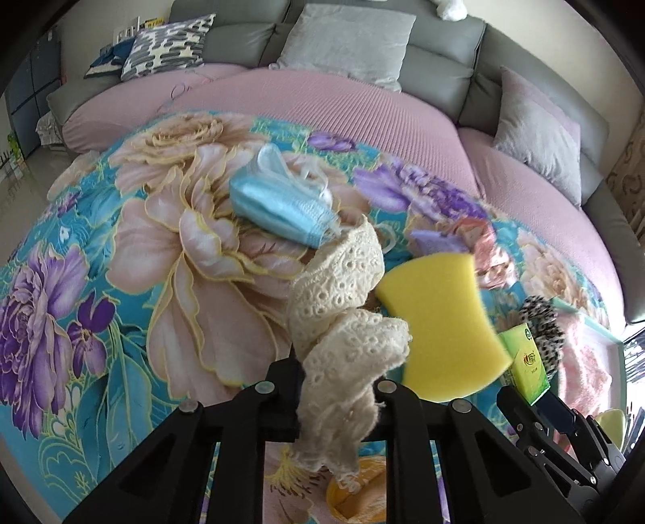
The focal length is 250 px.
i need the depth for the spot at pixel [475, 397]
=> It's about 16 centimetres away.
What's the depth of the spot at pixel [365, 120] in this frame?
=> I'd estimate 38 centimetres.
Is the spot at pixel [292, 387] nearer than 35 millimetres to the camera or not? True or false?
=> False.
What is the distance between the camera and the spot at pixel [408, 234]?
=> Its depth is about 23 centimetres.
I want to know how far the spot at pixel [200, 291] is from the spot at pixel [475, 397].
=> I get 23 centimetres.
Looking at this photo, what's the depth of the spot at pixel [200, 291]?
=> It's roughly 17 centimetres from the lens.
